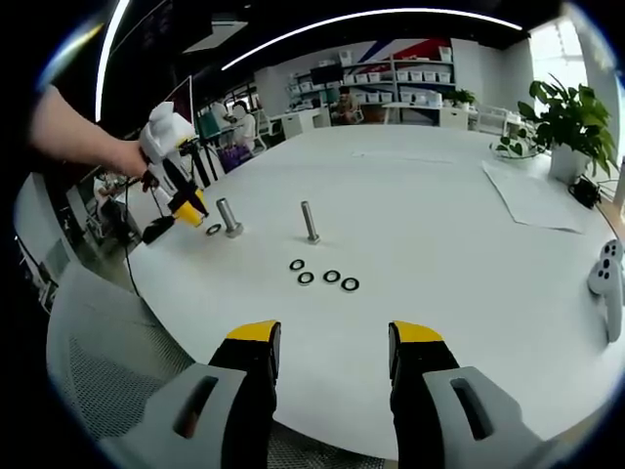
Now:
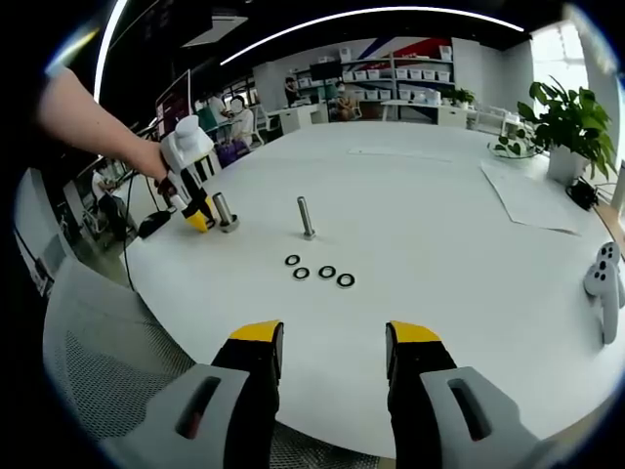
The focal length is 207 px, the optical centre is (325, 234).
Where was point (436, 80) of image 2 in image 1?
[436, 82]
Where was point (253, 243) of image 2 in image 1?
[257, 248]
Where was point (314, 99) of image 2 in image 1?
[316, 103]
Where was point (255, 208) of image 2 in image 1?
[259, 213]
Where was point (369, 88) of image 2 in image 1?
[370, 91]
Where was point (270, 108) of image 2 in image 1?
[271, 113]
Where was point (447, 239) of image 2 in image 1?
[451, 242]
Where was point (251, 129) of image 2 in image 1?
[253, 134]
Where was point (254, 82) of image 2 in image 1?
[255, 87]
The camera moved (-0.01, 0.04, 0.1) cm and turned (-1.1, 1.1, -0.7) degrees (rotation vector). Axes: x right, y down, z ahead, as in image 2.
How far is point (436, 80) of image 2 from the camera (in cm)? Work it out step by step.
In image 1: (436, 82)
Lens distortion: too large to triangulate
Depth by eye: about 316.0 cm
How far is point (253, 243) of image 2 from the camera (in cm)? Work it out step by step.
In image 1: (257, 248)
Lens distortion: small
Without the rotation = (257, 248) rotated by (1.1, -1.1, 0.7) degrees = (253, 243)
Parallax in x = 253 - 253 = 0 px, too small to triangulate
Depth by eye: about 29.6 cm
